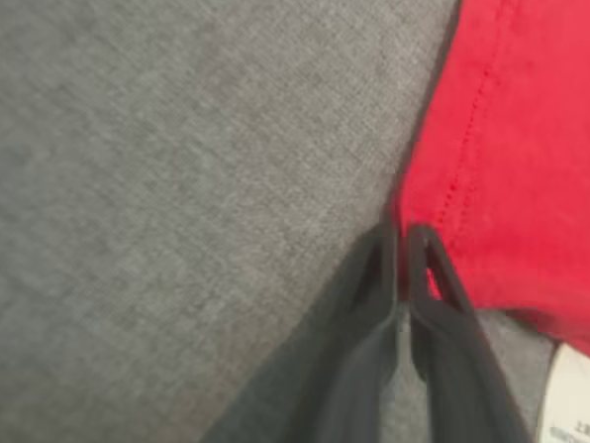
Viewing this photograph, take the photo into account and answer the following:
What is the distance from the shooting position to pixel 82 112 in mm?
88

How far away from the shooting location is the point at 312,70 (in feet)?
0.346

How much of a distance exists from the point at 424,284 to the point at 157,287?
4.4 centimetres

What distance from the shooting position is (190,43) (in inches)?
3.84

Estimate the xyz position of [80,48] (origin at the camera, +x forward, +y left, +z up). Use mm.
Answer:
(91, 36, 30)

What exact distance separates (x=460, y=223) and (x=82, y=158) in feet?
0.244

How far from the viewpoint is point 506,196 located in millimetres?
114

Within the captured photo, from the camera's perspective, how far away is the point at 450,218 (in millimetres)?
106

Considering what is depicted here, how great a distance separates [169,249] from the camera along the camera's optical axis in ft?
0.288

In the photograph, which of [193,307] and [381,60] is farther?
[381,60]

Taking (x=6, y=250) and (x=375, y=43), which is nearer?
(x=6, y=250)

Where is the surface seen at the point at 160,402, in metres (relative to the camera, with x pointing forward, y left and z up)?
(0.083, 0.020, -0.028)

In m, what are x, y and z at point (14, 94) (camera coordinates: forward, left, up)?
(0.086, 0.043, 0.020)

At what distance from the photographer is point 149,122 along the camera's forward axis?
0.300 feet

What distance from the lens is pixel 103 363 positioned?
8.1 centimetres

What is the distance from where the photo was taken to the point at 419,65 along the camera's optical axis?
11.8 centimetres

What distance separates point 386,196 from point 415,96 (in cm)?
2.9

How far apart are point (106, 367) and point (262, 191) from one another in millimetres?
38

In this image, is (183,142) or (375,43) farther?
(375,43)
